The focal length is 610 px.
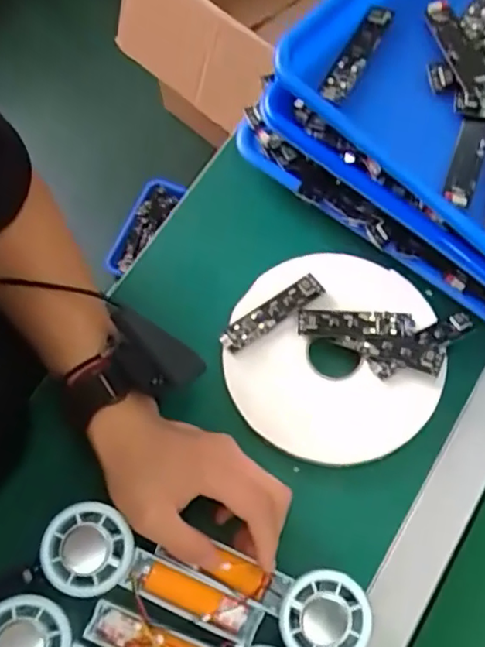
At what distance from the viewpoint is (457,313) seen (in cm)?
47.4

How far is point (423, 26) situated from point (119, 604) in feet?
1.556

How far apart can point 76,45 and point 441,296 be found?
4.122ft

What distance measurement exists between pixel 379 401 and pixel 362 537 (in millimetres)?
106

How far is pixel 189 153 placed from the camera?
1387 mm

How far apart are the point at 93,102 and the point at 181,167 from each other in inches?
10.36

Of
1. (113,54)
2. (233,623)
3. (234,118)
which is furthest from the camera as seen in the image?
(113,54)

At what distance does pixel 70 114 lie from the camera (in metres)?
1.506

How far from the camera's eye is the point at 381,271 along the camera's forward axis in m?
0.498

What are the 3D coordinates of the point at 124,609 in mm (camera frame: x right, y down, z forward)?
(-79, 192, 397)

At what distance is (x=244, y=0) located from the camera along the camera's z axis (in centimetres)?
125.1

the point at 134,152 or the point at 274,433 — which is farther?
the point at 134,152

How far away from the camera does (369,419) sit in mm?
454

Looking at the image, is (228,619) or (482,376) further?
(482,376)

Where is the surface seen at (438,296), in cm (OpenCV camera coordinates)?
(15.9, -2.1, 48.3)

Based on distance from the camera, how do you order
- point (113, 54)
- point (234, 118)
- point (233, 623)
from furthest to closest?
point (113, 54) > point (234, 118) > point (233, 623)

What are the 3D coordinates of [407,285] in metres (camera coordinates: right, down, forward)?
(0.135, -0.030, 0.492)

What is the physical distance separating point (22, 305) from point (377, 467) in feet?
0.935

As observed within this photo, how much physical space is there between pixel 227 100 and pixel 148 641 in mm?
912

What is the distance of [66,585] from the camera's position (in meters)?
0.381

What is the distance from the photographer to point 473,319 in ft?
1.542

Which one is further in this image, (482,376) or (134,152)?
(134,152)

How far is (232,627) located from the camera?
389 millimetres
